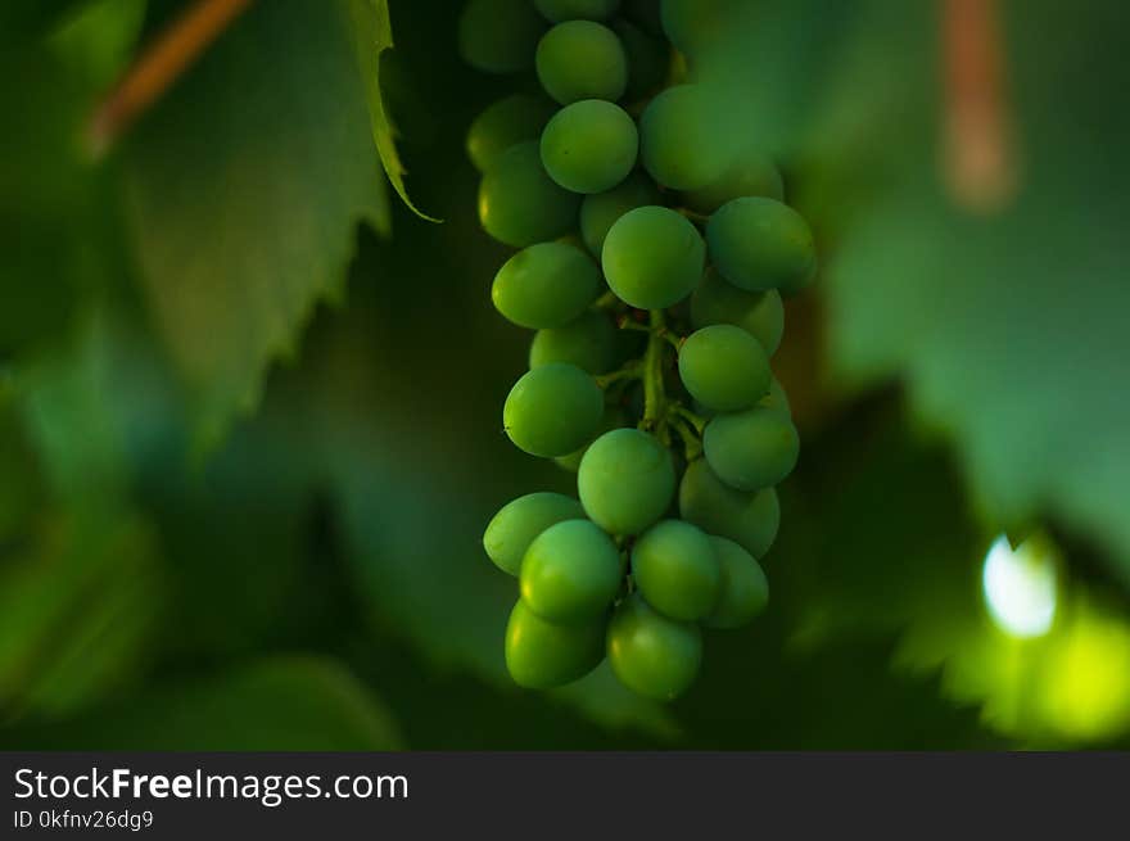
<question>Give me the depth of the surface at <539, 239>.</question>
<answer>About 26.1 centimeters</answer>
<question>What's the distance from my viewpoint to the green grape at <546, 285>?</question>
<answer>About 25.1 centimeters</answer>
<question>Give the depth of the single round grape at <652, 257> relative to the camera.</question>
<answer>About 23.9 centimeters</answer>
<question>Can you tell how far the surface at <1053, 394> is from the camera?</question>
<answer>About 23.1 centimeters</answer>
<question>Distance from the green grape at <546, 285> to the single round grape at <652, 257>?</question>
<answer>About 1.8 centimeters</answer>
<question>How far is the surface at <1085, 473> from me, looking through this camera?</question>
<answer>About 22.6 centimeters</answer>
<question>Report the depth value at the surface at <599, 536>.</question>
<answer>About 24.0 centimeters</answer>
